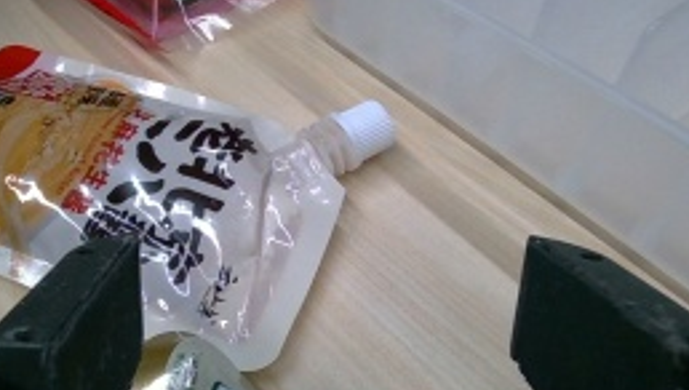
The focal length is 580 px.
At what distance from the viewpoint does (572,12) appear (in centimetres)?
16.6

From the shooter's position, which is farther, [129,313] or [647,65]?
[647,65]

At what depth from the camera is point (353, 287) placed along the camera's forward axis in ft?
0.551

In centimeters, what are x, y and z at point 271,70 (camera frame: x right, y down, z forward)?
(-2.9, -4.9, 22.9)

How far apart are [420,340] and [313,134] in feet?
0.234

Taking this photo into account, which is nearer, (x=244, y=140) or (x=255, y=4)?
(x=244, y=140)

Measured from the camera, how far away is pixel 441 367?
0.153m

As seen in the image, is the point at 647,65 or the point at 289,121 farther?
the point at 289,121

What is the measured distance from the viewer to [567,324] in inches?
3.49

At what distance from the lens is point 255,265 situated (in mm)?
164

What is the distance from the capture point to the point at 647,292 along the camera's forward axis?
0.083 metres

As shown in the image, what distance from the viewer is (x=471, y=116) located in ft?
0.630

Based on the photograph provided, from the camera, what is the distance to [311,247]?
168 millimetres

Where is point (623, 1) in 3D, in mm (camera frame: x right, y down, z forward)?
(83, -58, 189)

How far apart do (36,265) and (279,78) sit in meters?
0.113

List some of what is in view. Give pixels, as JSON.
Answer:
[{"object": "clear plastic container", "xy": [612, 78]}]

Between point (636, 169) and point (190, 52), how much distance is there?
0.168 metres

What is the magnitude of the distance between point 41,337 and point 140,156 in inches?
4.81
